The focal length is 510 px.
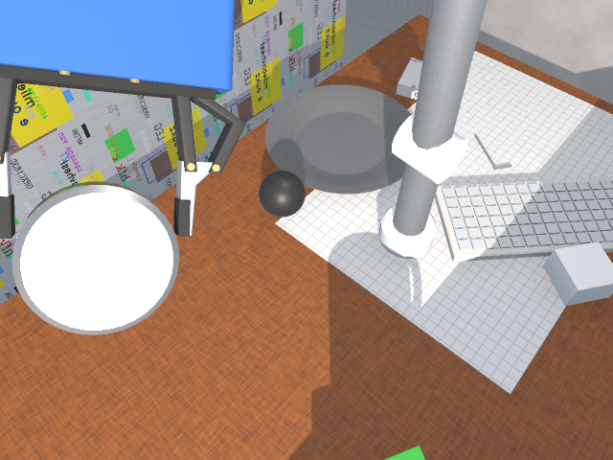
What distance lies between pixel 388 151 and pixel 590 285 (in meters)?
0.35

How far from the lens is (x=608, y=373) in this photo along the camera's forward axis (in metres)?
0.61

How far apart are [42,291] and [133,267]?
0.05 metres

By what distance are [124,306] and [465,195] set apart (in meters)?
0.58

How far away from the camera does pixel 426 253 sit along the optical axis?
2.323 ft

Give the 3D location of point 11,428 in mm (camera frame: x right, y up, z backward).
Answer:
(-325, -219, -574)

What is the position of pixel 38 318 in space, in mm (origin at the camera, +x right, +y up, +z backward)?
(-335, -111, -654)

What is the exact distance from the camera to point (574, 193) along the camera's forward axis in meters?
0.75

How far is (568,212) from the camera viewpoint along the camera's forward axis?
730 millimetres

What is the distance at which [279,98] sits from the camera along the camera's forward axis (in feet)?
4.00

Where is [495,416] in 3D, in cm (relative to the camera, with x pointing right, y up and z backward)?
(21.7, -21.3, -57.7)

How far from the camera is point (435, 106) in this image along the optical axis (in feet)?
1.65

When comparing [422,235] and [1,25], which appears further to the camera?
[422,235]

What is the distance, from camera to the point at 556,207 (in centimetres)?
73.5

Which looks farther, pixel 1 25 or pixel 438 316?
pixel 438 316

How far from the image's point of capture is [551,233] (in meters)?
0.71

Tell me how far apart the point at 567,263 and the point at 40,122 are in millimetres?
785

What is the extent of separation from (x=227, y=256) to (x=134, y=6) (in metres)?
0.46

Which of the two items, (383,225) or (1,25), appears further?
(383,225)

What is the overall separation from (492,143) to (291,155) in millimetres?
336

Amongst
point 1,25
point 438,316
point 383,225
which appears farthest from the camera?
point 383,225

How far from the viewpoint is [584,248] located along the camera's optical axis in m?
0.66

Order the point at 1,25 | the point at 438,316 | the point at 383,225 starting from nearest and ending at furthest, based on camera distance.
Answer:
the point at 1,25 < the point at 438,316 < the point at 383,225
